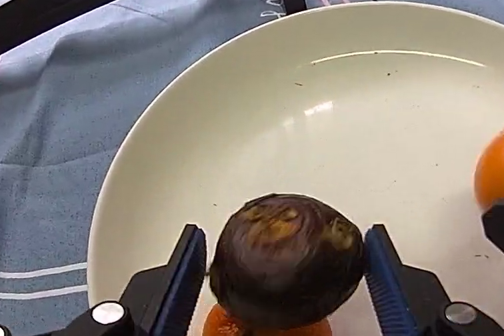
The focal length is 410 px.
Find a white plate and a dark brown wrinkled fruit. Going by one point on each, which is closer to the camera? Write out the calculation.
White plate: at (369, 109), depth ≈ 21.8 cm
Dark brown wrinkled fruit: at (287, 263), depth ≈ 9.7 cm
Depths: 9.7 < 21.8
Answer: dark brown wrinkled fruit
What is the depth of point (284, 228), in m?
0.10
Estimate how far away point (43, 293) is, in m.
0.18
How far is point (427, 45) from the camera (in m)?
0.22
